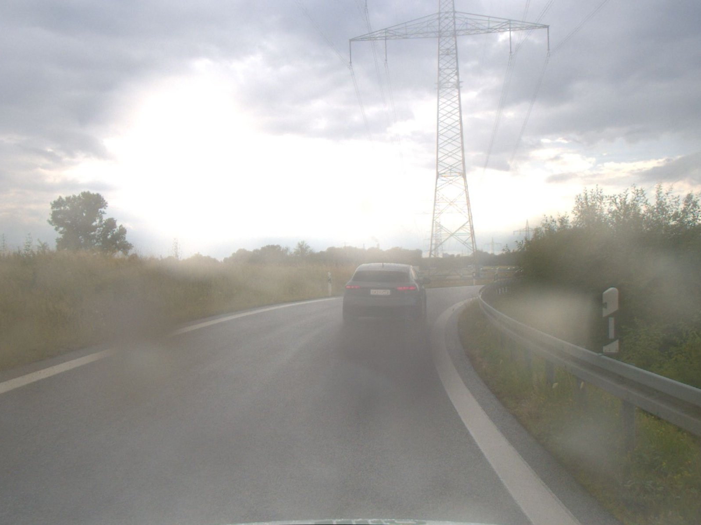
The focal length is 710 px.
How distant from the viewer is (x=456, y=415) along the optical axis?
7.45 m

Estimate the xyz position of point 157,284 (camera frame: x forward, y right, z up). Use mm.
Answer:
(25876, -7106, -778)

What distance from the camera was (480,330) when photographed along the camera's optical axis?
14.2 meters

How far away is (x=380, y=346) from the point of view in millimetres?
14403

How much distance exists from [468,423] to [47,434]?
3.94 meters

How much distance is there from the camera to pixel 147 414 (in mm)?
6871

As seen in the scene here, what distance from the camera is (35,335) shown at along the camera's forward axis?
45.8 feet

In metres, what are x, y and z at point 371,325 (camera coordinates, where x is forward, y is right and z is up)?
(14.42, 0.42, -1.23)

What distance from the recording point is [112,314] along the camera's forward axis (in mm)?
20513

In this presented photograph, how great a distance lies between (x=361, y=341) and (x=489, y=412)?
22.5ft

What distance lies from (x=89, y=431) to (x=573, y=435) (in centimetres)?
441

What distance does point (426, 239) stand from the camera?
47.4ft

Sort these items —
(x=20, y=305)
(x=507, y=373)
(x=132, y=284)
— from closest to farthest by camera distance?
(x=507, y=373) < (x=20, y=305) < (x=132, y=284)

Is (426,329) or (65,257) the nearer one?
(426,329)

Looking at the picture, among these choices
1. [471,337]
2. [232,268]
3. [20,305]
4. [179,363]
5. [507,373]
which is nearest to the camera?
[507,373]

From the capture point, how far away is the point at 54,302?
19.0 meters

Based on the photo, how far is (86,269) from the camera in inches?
925

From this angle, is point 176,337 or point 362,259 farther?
point 362,259

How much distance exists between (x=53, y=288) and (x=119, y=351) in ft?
35.4

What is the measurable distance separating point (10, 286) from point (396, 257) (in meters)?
9.92

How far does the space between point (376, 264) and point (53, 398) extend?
7.97 m

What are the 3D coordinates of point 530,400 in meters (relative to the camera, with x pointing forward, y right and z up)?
(8.08, 2.04, -1.49)

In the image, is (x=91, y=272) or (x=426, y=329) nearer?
(x=426, y=329)
